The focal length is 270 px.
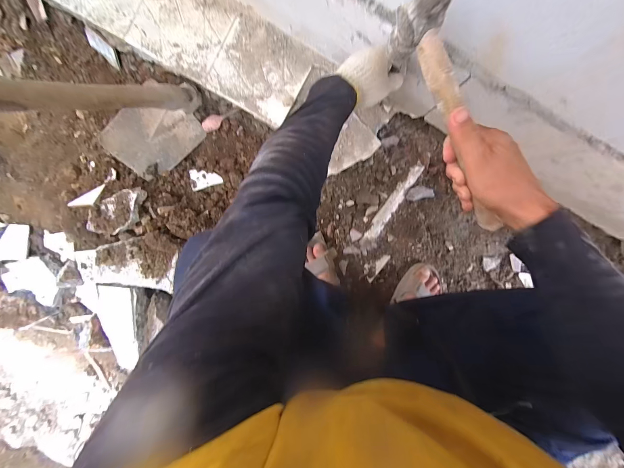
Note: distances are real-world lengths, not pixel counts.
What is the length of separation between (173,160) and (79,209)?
246 mm

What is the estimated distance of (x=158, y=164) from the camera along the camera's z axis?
0.700 metres

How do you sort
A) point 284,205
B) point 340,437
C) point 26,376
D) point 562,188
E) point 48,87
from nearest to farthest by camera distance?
point 340,437
point 284,205
point 48,87
point 562,188
point 26,376

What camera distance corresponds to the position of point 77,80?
27.21 inches

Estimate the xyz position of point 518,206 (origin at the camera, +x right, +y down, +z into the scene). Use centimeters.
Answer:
(21.1, -2.8, 27.6)

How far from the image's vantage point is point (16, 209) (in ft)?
2.392

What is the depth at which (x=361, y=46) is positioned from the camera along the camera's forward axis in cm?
48.7

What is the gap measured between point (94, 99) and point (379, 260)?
0.650m

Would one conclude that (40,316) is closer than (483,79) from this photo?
No

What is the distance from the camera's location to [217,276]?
197mm

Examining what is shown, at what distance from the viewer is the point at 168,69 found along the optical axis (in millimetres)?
628

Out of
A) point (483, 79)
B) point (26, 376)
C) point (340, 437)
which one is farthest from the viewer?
point (26, 376)

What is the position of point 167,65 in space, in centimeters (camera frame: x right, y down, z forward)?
(-32.7, -38.2, 61.0)

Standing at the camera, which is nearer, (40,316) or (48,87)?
(48,87)

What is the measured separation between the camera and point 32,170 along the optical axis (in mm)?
725

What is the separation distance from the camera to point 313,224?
1.009 ft

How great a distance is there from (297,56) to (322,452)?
0.688 meters

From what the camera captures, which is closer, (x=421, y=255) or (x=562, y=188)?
(x=562, y=188)

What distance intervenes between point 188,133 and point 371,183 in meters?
0.495

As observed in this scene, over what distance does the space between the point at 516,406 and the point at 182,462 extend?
44.5 centimetres

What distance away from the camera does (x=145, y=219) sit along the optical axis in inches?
26.21

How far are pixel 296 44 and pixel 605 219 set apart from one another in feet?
2.540

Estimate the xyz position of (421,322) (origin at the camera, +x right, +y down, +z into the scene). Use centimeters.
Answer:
(19.5, 15.8, 48.2)
